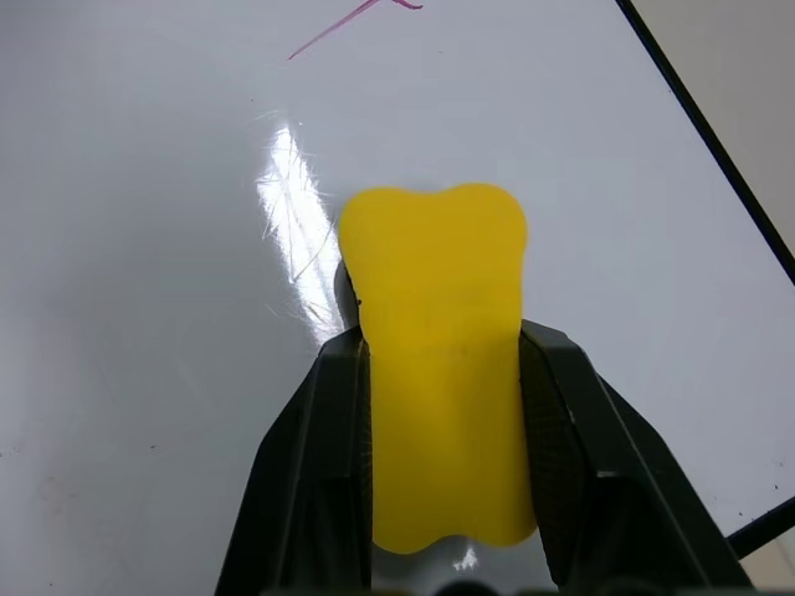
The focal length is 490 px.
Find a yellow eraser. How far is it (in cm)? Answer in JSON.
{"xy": [431, 257], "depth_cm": 9.5}
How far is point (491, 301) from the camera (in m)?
0.09
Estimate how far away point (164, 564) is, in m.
0.09
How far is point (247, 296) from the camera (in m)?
0.11
